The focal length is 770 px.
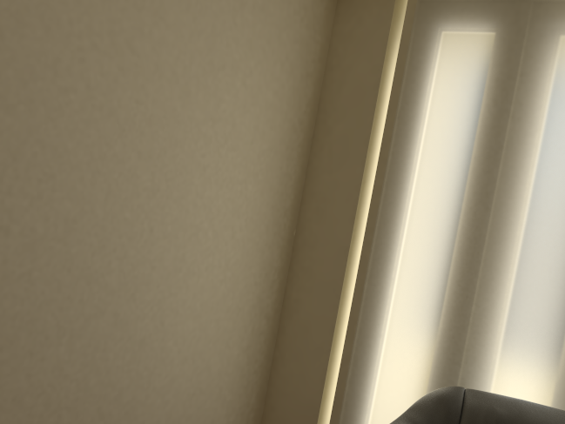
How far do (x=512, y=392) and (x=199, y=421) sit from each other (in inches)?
57.5

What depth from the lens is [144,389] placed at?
336 centimetres

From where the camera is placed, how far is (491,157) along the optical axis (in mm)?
3364

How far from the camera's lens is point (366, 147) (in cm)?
379

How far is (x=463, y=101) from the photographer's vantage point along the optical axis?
11.4 feet

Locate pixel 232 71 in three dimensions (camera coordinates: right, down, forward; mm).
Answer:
(-225, -625, 3476)

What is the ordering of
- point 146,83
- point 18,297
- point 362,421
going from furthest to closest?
point 362,421 > point 146,83 > point 18,297

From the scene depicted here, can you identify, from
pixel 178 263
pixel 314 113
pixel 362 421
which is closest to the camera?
pixel 178 263

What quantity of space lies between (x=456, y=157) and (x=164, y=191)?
130cm

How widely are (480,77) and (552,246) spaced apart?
0.82 metres

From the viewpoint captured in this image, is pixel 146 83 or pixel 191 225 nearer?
pixel 146 83

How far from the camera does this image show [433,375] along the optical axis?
3.44 m

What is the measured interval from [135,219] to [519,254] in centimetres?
161

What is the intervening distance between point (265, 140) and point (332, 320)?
950 mm

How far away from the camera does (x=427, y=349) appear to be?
3.47 meters

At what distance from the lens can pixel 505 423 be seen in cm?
286

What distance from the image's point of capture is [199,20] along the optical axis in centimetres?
328

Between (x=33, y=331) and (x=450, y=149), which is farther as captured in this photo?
(x=450, y=149)

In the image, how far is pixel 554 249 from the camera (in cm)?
315

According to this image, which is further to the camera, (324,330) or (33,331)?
(324,330)

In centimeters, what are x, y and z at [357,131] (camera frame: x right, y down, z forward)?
(37, -40, 384)

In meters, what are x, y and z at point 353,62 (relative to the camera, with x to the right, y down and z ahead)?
(0.36, -0.75, 3.89)

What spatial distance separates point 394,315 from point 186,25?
5.24ft
